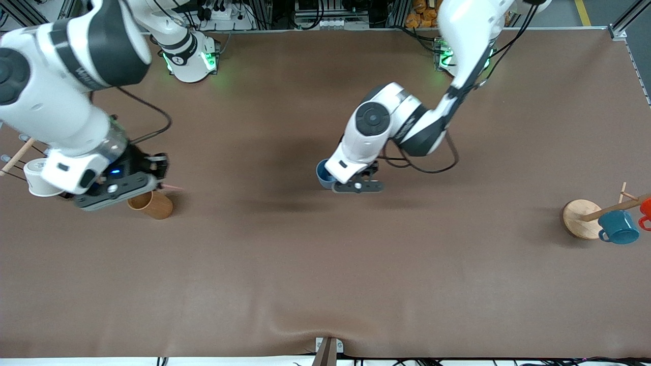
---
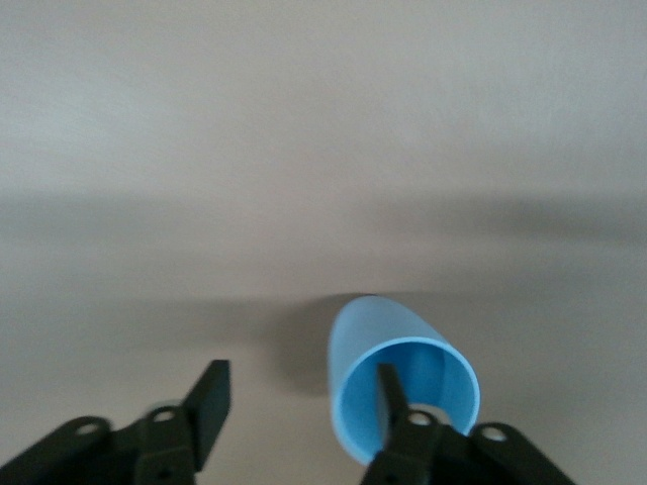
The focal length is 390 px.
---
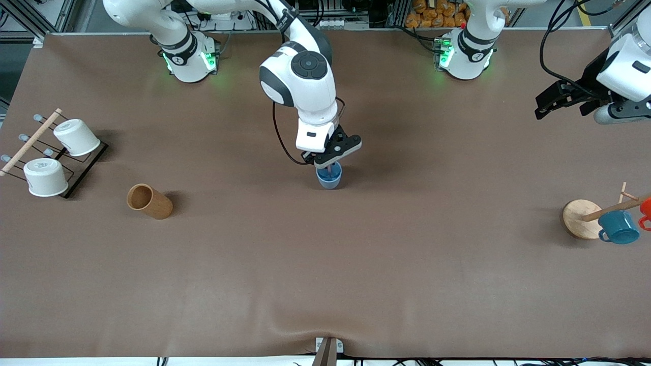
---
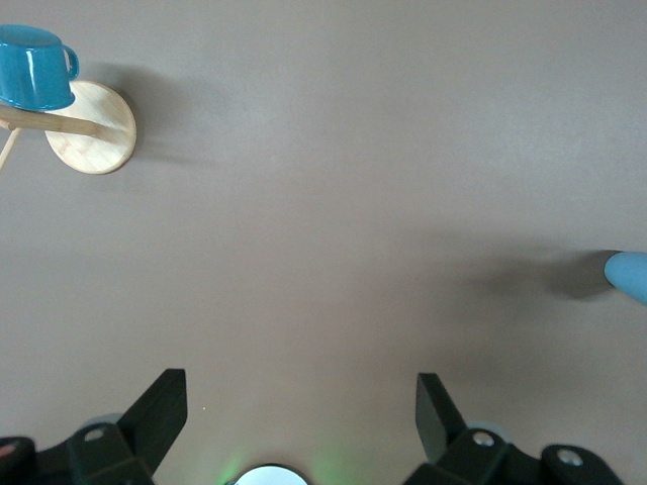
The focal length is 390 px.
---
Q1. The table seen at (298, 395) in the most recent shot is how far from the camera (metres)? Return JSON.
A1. {"estimate_m": 0.657}

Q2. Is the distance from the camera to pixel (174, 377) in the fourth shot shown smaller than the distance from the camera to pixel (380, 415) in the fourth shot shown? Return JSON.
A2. {"estimate": true}

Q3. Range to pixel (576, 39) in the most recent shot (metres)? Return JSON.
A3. {"estimate_m": 0.538}

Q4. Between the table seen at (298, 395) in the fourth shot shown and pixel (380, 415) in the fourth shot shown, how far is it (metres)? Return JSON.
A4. {"estimate_m": 0.143}

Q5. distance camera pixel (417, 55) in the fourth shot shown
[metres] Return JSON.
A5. {"estimate_m": 0.546}

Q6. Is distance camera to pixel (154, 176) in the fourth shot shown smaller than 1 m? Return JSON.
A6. {"estimate": true}

